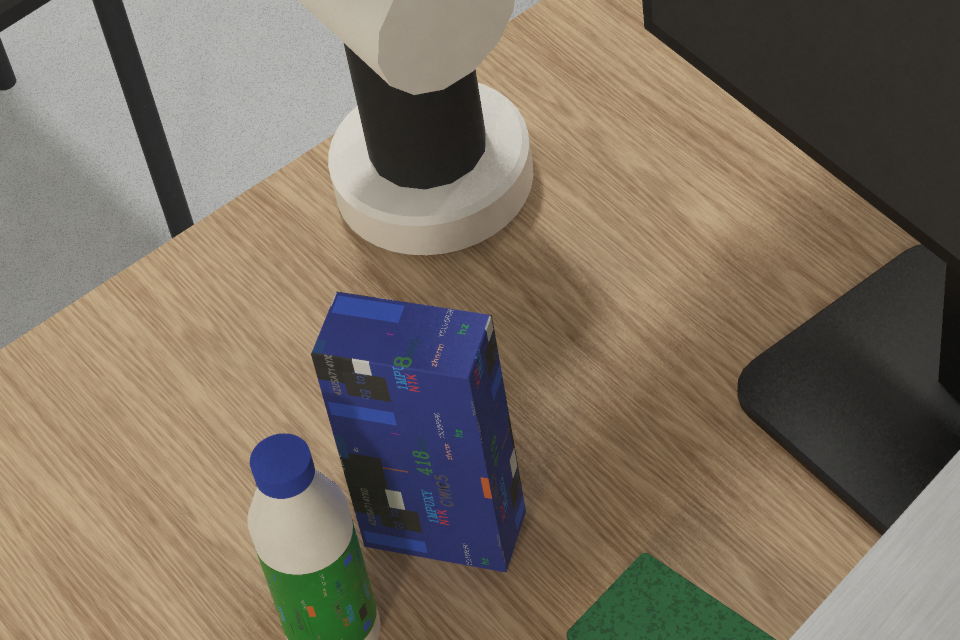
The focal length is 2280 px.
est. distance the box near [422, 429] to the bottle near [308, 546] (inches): 3.3
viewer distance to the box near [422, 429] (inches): 45.4
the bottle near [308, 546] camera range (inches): 44.4
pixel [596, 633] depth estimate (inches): 46.4
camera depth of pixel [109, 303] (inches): 55.0
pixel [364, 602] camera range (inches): 46.9
